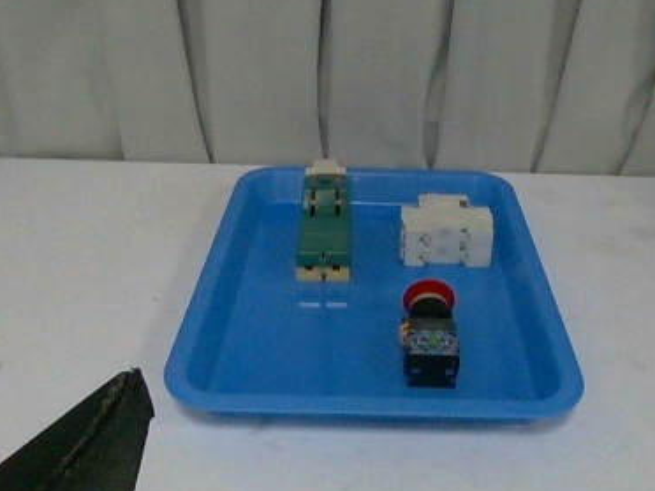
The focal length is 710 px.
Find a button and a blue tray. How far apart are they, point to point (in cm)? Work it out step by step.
Button: pixel (430, 333), depth: about 47.4 cm
Blue tray: pixel (257, 359), depth: about 49.9 cm
Offset across the image: about 12.2 cm
Depth offset = 49.9 - 47.4 = 2.5 cm
Straight-line distance = sqrt(offset across the image^2 + depth offset^2) = sqrt(12.2^2 + 2.5^2) = 12.5 cm
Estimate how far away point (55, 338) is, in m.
0.517
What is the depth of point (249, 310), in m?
0.547
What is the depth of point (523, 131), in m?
0.732
